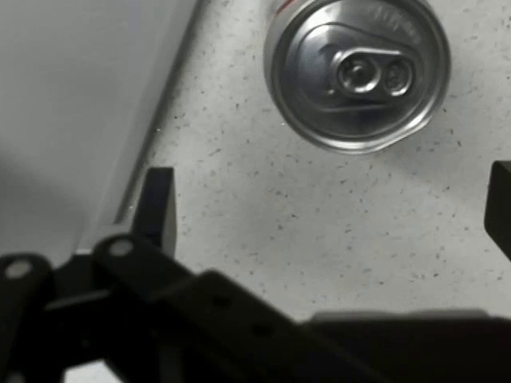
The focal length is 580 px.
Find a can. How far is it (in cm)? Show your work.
Location: (356, 51)
Opposite edges: (264, 49), (448, 47)
Size in pixels = sqrt((448 - 264)^2 + (49 - 47)^2) = 184 px
Actual size ≈ 5.6 cm
Depth = focal length * actual size / size in pixels = 580 * 5.6 / 184 = 17.7 cm
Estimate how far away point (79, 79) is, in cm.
28.7
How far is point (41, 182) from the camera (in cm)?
31.2
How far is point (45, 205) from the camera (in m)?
0.317
